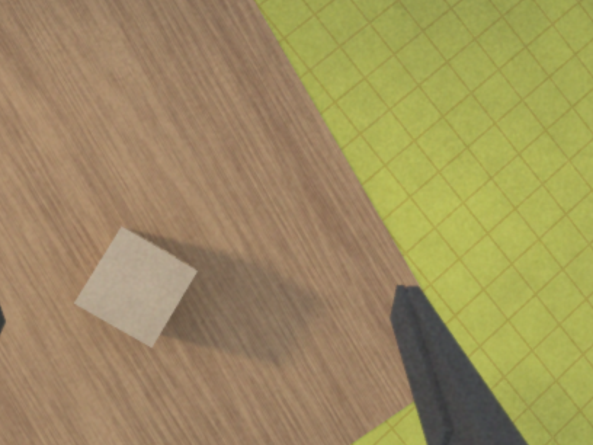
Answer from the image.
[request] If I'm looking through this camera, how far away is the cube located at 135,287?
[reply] 19.7 cm.
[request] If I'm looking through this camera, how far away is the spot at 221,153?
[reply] 23.7 cm.
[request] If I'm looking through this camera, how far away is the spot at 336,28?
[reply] 25.0 cm.
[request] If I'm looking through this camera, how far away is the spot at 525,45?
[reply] 27.0 cm.
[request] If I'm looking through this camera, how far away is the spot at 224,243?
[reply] 23.6 cm.
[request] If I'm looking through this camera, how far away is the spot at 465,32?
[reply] 26.4 cm.
